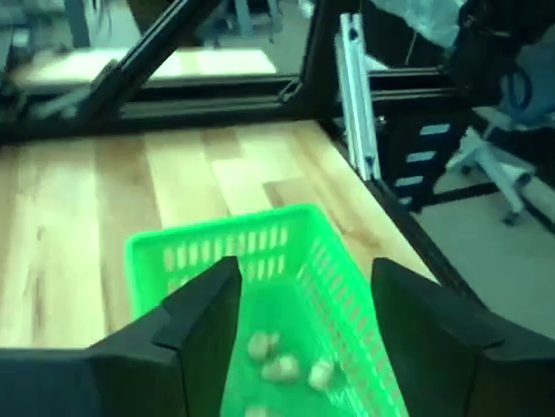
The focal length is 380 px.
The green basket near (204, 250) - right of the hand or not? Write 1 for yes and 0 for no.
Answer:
0
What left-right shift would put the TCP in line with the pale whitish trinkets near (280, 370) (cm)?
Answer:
0.8 left
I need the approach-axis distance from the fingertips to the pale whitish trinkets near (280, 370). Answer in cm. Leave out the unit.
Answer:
7.2
